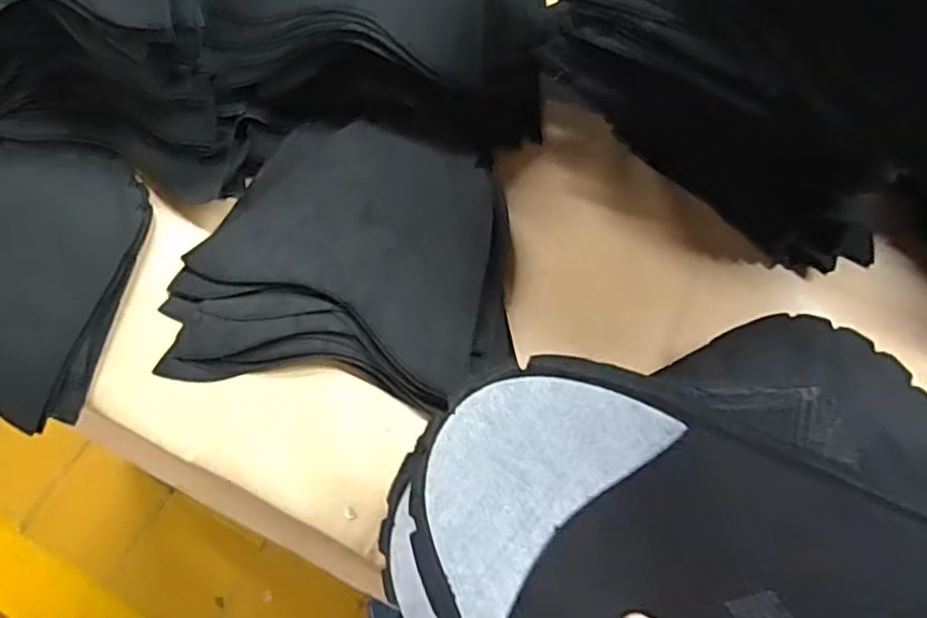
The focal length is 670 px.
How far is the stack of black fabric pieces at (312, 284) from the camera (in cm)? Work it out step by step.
Opposite edges: (161, 308), (506, 308)
Actual span ~ 29.5 cm
Apparent span = 506 - 161 = 345 px
Depth = focal length * actual span / apparent span = 670 * 29.5 / 345 = 57.3 cm
